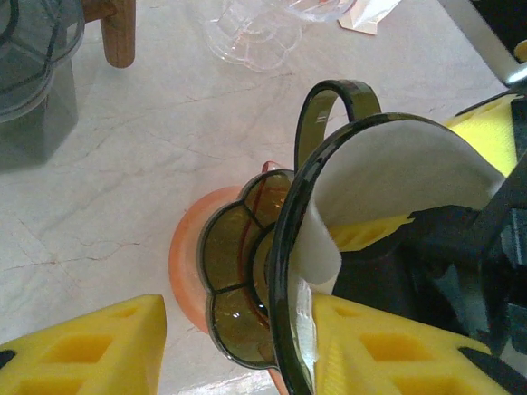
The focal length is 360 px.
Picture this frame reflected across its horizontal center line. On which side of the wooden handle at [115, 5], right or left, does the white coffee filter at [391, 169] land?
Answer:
right
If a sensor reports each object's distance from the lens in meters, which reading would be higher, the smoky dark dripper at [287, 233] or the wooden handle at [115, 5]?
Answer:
the wooden handle
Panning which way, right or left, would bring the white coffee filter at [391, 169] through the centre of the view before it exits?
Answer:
right
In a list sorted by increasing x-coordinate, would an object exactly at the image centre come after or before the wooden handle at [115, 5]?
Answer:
after
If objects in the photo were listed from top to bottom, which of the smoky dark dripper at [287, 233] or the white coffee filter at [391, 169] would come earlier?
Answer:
the white coffee filter
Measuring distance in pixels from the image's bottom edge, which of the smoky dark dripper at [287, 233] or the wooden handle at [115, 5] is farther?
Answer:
the wooden handle
